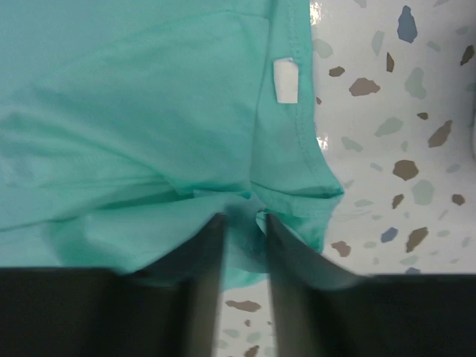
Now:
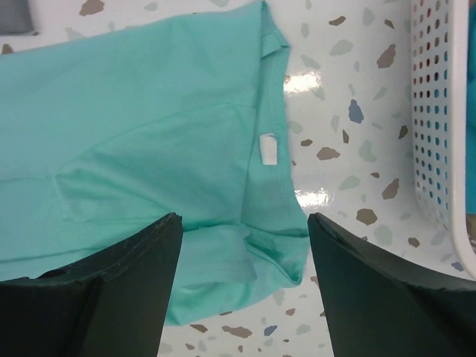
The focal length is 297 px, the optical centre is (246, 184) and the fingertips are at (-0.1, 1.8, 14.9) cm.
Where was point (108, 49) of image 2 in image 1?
out of view
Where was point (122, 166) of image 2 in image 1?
[78, 108]
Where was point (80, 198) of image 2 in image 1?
[26, 155]
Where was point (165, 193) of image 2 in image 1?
[143, 146]
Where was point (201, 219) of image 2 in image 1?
[196, 180]
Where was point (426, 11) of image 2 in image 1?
out of view
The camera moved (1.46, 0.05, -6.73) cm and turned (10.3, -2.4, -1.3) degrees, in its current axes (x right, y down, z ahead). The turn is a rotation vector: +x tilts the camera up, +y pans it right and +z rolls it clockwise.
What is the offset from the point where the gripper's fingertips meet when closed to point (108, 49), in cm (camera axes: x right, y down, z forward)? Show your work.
In image 1: out of view, so can't triangulate
Depth ≈ 24.2 cm
Right of the camera ≈ -11.4 cm
Down from the camera ≈ -11.1 cm
From the fingertips = (right, down, depth) - fingertips = (-11.4, -11.1, 24.2) - (-0.1, 1.8, 14.9) = (-11.3, -12.9, 9.3) cm
Between the fingers? no
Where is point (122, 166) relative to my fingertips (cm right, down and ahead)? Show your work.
In image 1: (78, 108)
Lens distortion: small
Corrected for the turn = (78, 108) rotated by (-10.3, 2.4, 1.3) degrees = (100, 161)
Disparity in x = 100 - 122 = -22 px
Pixels from centre = 100 - 246 = -146 px
Depth = (focal length * move right - pixels from centre * move ahead) / disparity = (297 * 1.46 - (-146) * (-6.73)) / (-22) = (433.62 - 982.58) / (-22) = -548.96 / (-22) = 25.0 cm
Right of the camera ≈ -10.6 cm
Down from the camera ≈ -1.5 cm
From the fingertips = (right, down, depth) - fingertips = (-10.6, -1.5, 25.0) - (-0.1, 1.8, 14.9) = (-10.5, -3.3, 10.1) cm
Between the fingers? no
